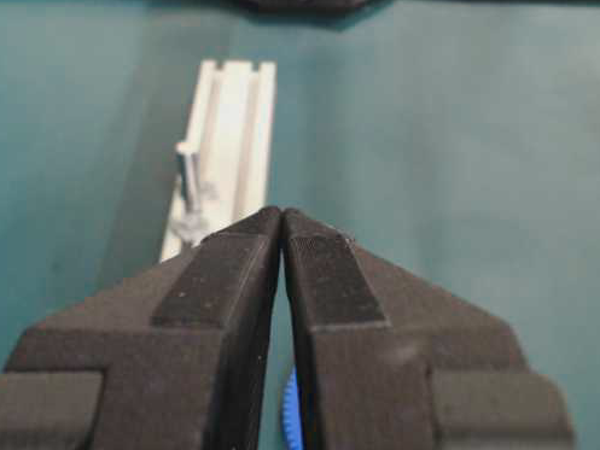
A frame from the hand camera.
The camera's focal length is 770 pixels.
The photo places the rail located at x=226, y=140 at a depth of sixty-one centimetres.
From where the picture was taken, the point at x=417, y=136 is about sixty-six centimetres away.
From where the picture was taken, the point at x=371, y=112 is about sixty-eight centimetres away.
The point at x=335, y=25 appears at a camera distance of eighty centimetres.
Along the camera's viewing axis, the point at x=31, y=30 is seventy-eight centimetres out.
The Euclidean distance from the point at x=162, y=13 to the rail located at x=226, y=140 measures twenty-six centimetres.
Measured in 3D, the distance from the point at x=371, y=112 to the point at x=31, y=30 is thirty-six centimetres.
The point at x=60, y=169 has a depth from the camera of sixty-one centimetres.
